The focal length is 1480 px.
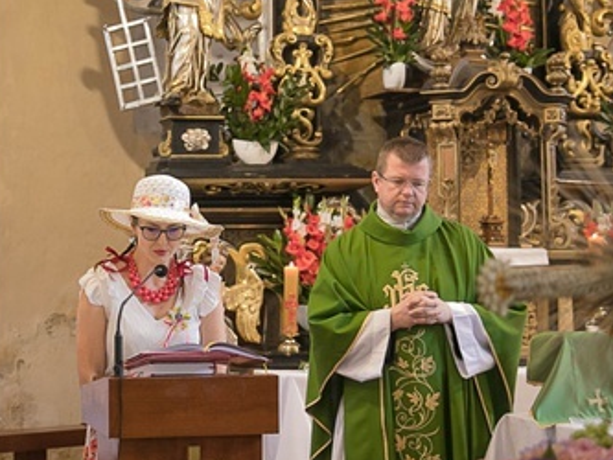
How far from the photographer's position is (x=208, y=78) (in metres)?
8.97

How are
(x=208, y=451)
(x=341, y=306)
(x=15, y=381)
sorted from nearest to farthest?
(x=208, y=451)
(x=341, y=306)
(x=15, y=381)

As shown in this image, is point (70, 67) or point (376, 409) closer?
point (376, 409)

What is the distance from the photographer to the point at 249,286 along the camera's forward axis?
335 inches

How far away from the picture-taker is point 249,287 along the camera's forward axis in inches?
335

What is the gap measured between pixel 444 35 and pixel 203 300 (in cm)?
423

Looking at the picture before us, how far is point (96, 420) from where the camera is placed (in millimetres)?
4912

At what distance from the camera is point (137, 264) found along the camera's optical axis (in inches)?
218

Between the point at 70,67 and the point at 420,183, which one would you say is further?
the point at 70,67

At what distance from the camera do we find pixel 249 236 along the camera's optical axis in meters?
8.84

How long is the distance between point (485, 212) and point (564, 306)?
0.76m

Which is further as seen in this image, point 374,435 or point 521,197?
point 521,197

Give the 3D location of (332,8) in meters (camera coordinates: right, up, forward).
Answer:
(0.16, 1.43, 9.61)

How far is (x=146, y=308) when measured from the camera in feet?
17.9

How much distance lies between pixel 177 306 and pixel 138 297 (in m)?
0.15

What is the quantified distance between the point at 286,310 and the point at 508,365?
8.15 feet

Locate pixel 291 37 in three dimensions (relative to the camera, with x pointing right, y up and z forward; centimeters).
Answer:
(-9, 119, 919)

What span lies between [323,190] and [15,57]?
2.21 m

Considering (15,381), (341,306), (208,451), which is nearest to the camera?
(208,451)

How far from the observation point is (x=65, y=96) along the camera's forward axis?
9566mm

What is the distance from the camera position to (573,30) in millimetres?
9871

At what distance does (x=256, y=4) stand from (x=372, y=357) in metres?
4.04

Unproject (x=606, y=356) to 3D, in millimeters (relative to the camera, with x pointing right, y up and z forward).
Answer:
(454, -192, 2297)
